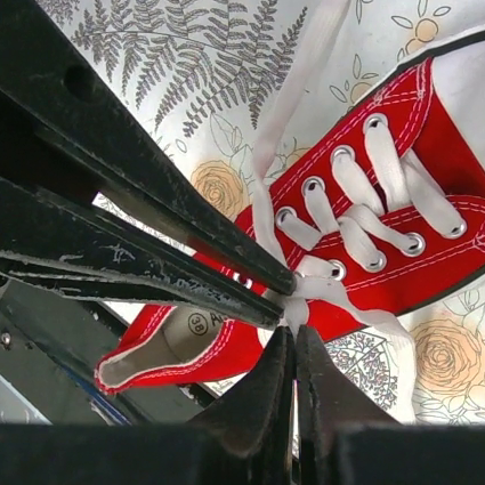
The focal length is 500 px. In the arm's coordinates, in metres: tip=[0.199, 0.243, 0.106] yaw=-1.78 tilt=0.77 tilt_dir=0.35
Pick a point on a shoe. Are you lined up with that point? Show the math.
Shoe: at (463, 160)
Spot straight below the gripper: (354, 296)
Offset right in the picture ≈ 0.034 m
Offset up in the picture ≈ 0.050 m
Picture right, in the arm's axes = (cos(yaw), sin(yaw)) = (cos(-1.78), sin(-1.78)) = (-0.208, -0.978)
Picture up, in the arm's axes = (-sin(yaw), cos(yaw)) = (0.978, -0.208)
Move = offset right × picture right + offset up × picture up = 0.034 × (-0.208, -0.978) + 0.050 × (0.978, -0.208) = (0.042, -0.044) m
Target = tip + move = (0.199, 0.243) + (0.042, -0.044) = (0.241, 0.199) m
Length of the move = √(0.042² + (-0.044)²) = 0.061 m
Lined up (within 0.02 m)? 0.061 ≥ 0.02, so no
